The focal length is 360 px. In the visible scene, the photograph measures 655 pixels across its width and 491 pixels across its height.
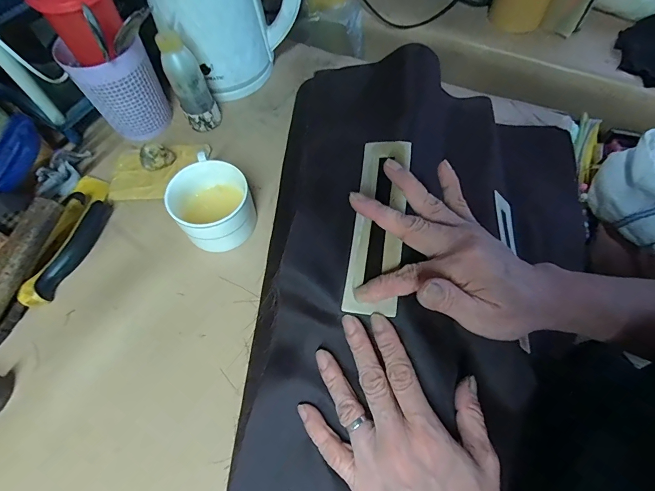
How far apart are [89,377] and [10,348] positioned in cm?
9.6

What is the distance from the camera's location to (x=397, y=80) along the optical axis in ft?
1.274

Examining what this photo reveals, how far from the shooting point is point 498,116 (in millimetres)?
517

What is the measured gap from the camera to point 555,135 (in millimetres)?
479

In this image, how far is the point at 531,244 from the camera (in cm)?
38.1

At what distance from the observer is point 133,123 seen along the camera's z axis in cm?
47.1

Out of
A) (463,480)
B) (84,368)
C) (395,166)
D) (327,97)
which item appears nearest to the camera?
(463,480)

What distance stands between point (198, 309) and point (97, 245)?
0.489 ft

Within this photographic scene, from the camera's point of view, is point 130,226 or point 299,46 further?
point 299,46

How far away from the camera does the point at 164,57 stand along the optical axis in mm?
421

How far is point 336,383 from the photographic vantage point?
26.2 centimetres

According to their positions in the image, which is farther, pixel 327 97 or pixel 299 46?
pixel 299 46

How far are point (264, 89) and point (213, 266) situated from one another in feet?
0.967

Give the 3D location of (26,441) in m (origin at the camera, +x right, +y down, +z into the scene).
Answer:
(-0.272, 0.177, 0.321)

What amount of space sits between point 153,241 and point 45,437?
21.0 centimetres

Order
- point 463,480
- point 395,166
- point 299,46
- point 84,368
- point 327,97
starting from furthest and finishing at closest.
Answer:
point 299,46
point 327,97
point 84,368
point 395,166
point 463,480

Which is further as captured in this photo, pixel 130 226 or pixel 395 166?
pixel 130 226

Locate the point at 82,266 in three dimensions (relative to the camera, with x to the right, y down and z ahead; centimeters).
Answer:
(-27.5, 2.4, 39.9)

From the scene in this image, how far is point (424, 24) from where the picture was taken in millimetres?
646

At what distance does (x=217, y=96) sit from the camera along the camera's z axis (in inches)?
20.51

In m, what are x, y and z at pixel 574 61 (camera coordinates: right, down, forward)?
(0.414, -0.309, 0.595)

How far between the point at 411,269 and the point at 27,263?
384mm

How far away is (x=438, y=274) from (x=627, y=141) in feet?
1.956
